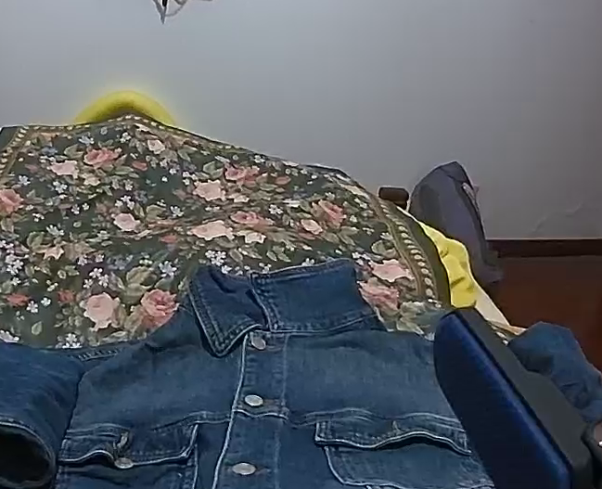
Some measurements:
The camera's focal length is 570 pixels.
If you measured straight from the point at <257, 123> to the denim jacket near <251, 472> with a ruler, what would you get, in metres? Approximately 1.58 m
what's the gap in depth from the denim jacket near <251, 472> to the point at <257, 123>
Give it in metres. Approximately 1.47 m
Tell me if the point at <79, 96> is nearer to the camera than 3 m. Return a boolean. True
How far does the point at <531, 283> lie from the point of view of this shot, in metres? Approximately 2.14 m
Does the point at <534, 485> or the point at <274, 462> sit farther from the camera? The point at <274, 462>
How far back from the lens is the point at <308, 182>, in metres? Approximately 1.05 m
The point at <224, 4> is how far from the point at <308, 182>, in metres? Approximately 0.92 m
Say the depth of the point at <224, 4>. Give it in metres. Approximately 1.67 m
